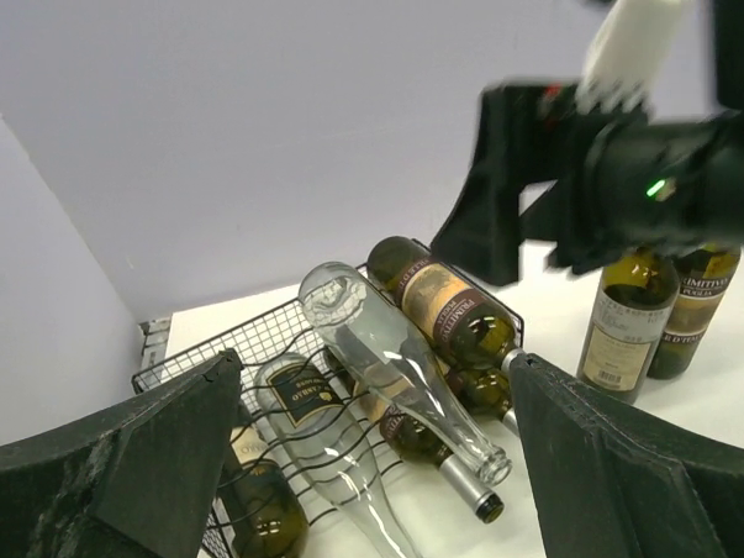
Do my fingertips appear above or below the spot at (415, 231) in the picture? Below
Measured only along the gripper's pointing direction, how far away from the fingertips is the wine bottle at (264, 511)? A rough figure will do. 2 inches
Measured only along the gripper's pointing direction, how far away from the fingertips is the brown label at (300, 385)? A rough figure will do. 8 inches
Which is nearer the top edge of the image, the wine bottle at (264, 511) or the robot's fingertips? The robot's fingertips
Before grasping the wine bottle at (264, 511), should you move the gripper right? No
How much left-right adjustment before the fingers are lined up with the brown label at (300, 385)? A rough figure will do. Left 4 inches
